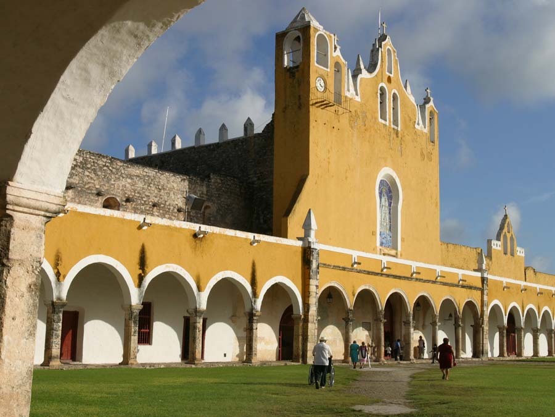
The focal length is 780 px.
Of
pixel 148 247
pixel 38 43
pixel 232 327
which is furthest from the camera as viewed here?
pixel 232 327

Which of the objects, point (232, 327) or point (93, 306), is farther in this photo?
point (232, 327)

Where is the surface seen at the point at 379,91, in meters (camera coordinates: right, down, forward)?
(3.93, -4.51, 30.08)

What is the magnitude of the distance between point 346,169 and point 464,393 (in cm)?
1468

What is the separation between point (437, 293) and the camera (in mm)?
30609

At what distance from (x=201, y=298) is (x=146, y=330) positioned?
2238mm

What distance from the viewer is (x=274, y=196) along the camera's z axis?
1032 inches

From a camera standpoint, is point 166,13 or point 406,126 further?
point 406,126

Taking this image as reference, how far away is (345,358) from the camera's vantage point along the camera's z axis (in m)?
25.5

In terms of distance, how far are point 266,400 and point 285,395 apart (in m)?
0.86

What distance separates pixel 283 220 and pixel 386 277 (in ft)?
16.7

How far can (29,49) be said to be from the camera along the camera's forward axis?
4.70 metres

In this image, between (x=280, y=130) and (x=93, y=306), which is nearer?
(x=93, y=306)

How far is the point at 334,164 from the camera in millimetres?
26812

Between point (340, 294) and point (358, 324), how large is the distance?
2291 millimetres

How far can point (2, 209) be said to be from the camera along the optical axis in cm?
495

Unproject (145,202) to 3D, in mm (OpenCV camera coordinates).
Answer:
(-3856, -163, 22891)

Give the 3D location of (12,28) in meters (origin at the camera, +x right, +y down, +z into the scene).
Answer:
(-1.56, -1.06, 4.61)

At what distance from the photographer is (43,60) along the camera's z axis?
188 inches

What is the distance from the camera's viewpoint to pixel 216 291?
2334cm

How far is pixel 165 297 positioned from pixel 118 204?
2.94 metres

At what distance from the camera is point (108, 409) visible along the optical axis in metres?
9.60

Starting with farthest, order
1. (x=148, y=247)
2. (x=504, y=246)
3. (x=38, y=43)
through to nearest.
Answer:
(x=504, y=246) > (x=148, y=247) > (x=38, y=43)
